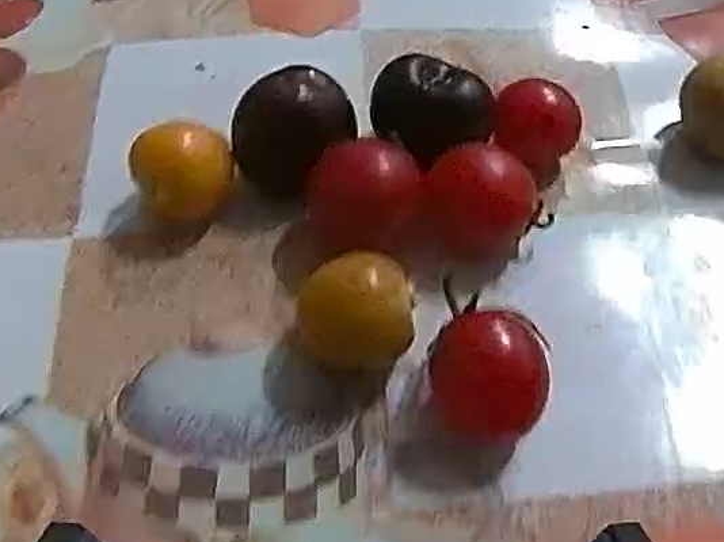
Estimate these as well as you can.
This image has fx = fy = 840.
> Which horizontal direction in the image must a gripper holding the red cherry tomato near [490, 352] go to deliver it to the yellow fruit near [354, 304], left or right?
Left.
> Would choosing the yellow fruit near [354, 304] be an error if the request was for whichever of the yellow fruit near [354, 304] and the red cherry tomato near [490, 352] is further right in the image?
Yes.
